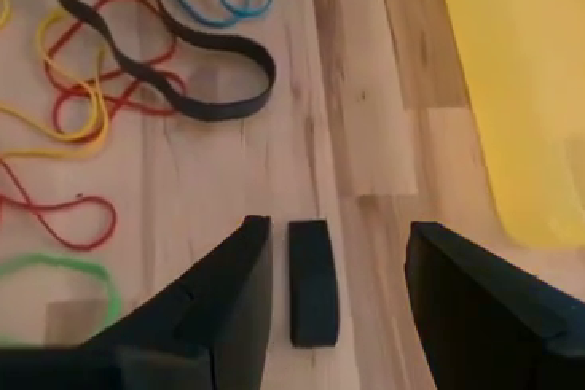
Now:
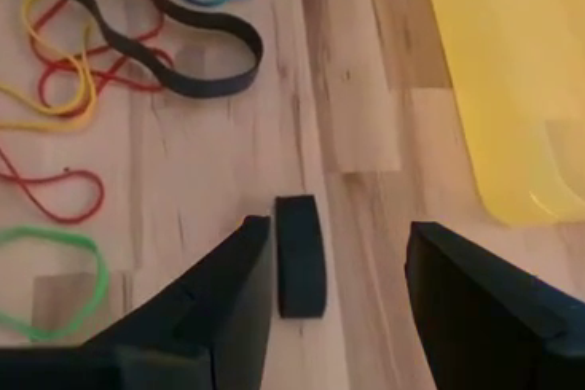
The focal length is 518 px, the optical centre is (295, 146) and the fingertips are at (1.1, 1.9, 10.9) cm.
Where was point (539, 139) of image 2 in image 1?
[558, 158]
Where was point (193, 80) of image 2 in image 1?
[205, 103]
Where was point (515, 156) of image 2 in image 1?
[534, 180]
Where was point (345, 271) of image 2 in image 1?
[358, 297]
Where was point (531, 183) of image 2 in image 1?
[551, 205]
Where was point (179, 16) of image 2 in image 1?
[191, 39]
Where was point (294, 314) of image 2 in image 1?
[306, 343]
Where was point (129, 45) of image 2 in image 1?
[141, 69]
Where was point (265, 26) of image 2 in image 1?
[278, 47]
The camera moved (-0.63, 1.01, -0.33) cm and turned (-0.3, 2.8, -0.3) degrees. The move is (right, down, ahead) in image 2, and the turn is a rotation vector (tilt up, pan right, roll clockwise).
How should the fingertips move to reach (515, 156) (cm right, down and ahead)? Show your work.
Same point in image 1: (534, 180)
Lens distortion: small
With the camera's turn undone = (534, 180) rotated by (0.3, -2.8, 0.3) degrees = (504, 178)
Parallax in y = 178 - 156 = 22 px
Pixels from centre = 178 - 146 = 32 px
Depth = (focal length * move down - pixels from centre * move ahead) / parallax = (518 * 1.01 - 32 * (-0.33)) / 22 = (523.18 - (-10.56)) / 22 = 533.74 / 22 = 24.3 cm
Right of the camera = (x - centre x) * depth / focal length = (515 - 295) * 24.3 / 518 = 10.3 cm
Down from the camera = (y - centre y) * depth / focal length = (156 - 146) * 24.3 / 518 = 0.5 cm
Offset = (right, down, depth) - fingertips = (10.3, 0.5, 24.3) - (1.1, 1.9, 10.9) = (9.2, -1.4, 13.4) cm
Between the fingers? no
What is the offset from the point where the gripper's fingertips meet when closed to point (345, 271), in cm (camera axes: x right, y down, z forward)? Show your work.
Same point in image 1: (358, 297)
Lens distortion: small
With the camera's turn undone = (358, 297) rotated by (0.3, -2.8, 0.3) degrees = (332, 294)
Parallax in y = 294 - 271 = 23 px
Pixels from centre = 294 - 146 = 148 px
Depth = (focal length * move down - pixels from centre * move ahead) / parallax = (518 * 1.01 - 148 * (-0.33)) / 23 = (523.18 - (-48.84)) / 23 = 572.02 / 23 = 24.9 cm
Right of the camera = (x - centre x) * depth / focal length = (345 - 295) * 24.9 / 518 = 2.4 cm
Down from the camera = (y - centre y) * depth / focal length = (271 - 146) * 24.9 / 518 = 6.0 cm
Offset = (right, down, depth) - fingertips = (2.4, 6.0, 24.9) - (1.1, 1.9, 10.9) = (1.3, 4.1, 14.0) cm
Between the fingers? no
